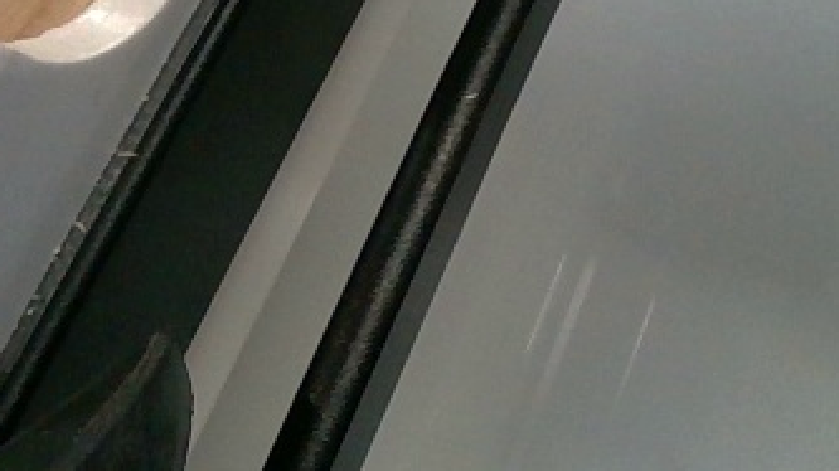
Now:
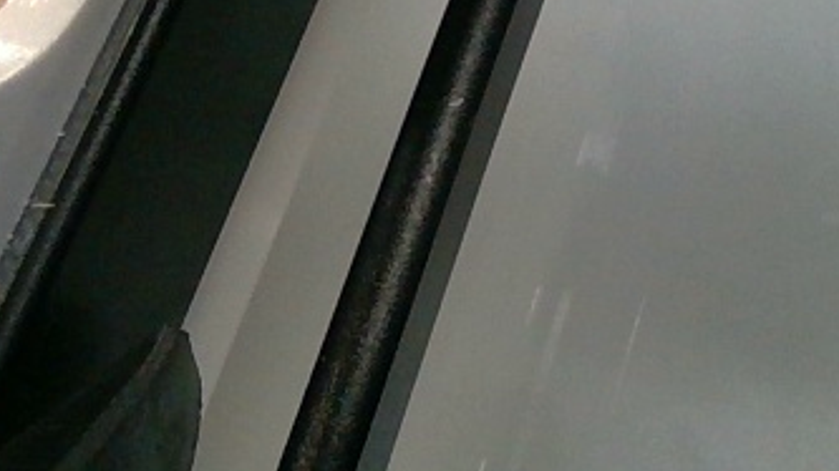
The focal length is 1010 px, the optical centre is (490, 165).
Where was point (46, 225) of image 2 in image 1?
[128, 171]
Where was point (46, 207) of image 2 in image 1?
[130, 156]
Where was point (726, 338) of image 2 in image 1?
[716, 356]
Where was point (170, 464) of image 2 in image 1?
on the gripper
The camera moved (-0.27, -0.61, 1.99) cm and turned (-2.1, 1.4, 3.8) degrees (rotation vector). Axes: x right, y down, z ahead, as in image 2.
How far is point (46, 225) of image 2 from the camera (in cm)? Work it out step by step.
Same point in image 1: (128, 171)
Lens distortion: small
Corrected for the turn = (128, 171) rotated by (2.1, -1.4, -3.8) degrees = (100, 159)
Shift in y = 159 - 225 = -66 px
Pixels from centre = 159 - 165 = -6 px
Depth = (focal length * move down - pixels from centre * move ahead) / shift = (1010 * (-0.61) - (-6) * 1.99) / (-66) = (-616.1 - (-11.94)) / (-66) = -604.16 / (-66) = 9.2 cm
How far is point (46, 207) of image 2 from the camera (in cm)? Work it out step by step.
Same point in image 1: (130, 156)
Lens distortion: small
Corrected for the turn = (130, 156) rotated by (2.1, -1.4, -3.8) degrees = (101, 144)
Shift in y = 144 - 207 = -63 px
Pixels from centre = 144 - 165 = -21 px
Depth = (focal length * move down - pixels from centre * move ahead) / shift = (1010 * (-0.61) - (-21) * 1.99) / (-63) = (-616.1 - (-41.79)) / (-63) = -574.31 / (-63) = 9.1 cm
